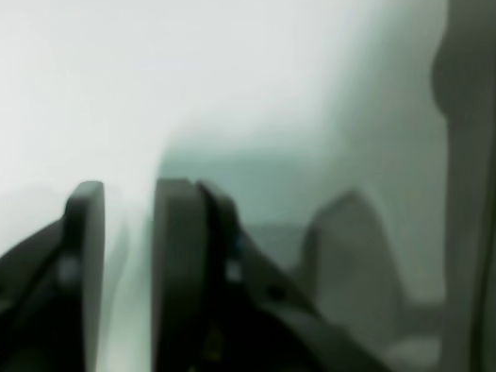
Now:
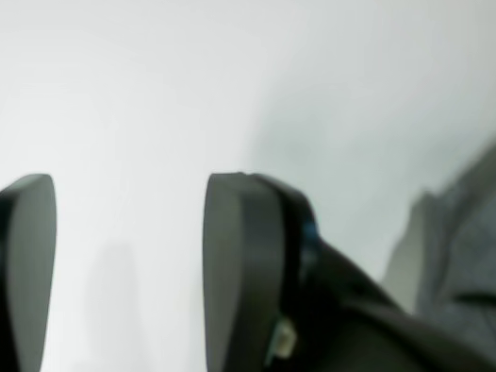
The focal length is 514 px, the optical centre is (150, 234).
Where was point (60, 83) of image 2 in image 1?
out of view
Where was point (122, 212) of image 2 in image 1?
out of view
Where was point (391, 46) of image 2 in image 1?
out of view
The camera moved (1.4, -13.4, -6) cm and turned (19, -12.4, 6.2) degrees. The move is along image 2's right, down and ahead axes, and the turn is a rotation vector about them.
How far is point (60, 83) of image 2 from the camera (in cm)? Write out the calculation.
Same point in image 1: out of view, so can't triangulate
Depth by eye ≈ 23.1 cm
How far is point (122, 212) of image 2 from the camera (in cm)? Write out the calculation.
Same point in image 1: out of view, so can't triangulate
Depth by eye ≈ 22.9 cm
